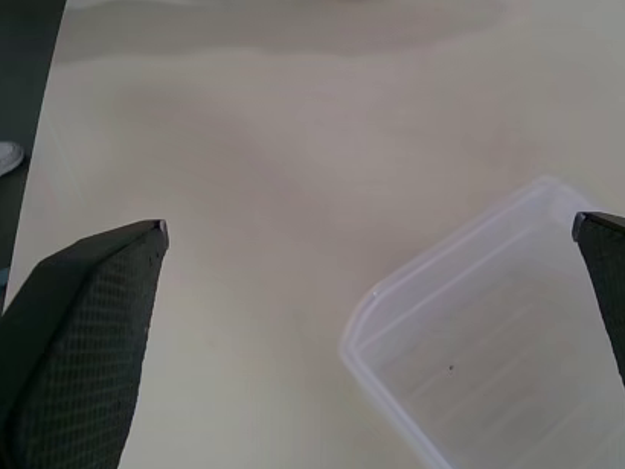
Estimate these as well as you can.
Comparing pixel (35, 369) with pixel (32, 168), the object at greater depth is pixel (32, 168).
Pixel (285, 320) sits 0.239 m from the camera.
Straight-line distance, pixel (35, 369) to pixel (285, 320): 0.179 m.
The estimated depth of pixel (28, 315) from the camera is 0.069 m.
The direct distance between pixel (83, 264) and pixel (28, 315) works out to 0.010 m.
Between pixel (96, 54) and pixel (69, 218), the more distant from the lens is pixel (96, 54).
The straight-line distance between pixel (32, 168) and pixel (96, 54) is 0.094 m.
